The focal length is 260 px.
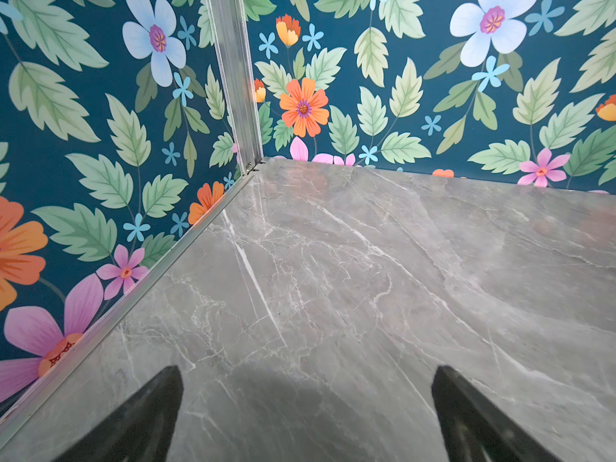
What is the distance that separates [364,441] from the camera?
0.15m

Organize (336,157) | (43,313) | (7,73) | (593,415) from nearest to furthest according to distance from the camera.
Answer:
1. (593,415)
2. (7,73)
3. (43,313)
4. (336,157)

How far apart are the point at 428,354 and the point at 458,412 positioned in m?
0.13

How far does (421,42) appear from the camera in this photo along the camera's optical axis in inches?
13.69

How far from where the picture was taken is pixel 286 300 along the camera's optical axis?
0.23 meters

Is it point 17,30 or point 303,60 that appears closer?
point 17,30

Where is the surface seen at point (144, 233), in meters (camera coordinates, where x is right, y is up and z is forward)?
(-0.208, -0.003, 0.330)

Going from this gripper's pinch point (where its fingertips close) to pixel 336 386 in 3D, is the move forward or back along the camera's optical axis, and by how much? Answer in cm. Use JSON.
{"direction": "forward", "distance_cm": 8.5}

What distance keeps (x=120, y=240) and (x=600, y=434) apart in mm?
433

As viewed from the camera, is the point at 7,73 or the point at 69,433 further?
the point at 7,73

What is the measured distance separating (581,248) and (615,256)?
0.03 m

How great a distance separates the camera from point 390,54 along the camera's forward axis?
365 mm

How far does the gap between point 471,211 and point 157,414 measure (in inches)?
14.27

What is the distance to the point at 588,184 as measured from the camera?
0.38m

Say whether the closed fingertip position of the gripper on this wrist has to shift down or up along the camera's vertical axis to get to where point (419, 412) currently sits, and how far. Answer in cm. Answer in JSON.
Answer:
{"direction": "down", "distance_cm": 5.8}

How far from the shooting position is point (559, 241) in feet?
0.91

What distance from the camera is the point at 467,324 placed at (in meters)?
0.21

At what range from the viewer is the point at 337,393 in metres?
0.17

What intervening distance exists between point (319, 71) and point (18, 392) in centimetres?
48.8

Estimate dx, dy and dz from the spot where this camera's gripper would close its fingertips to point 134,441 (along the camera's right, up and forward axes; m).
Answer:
(-0.042, 0.004, -0.032)

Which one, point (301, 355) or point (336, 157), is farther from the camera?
point (336, 157)

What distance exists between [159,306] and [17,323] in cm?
11.5

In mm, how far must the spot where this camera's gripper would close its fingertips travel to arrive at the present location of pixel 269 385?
103

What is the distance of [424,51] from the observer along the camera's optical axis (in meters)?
0.35

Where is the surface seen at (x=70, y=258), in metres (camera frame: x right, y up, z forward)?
(-0.232, -0.025, 0.254)

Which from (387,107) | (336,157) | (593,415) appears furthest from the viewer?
(336,157)

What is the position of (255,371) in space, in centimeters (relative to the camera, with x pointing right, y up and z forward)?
(-3.9, -9.6, 18.8)
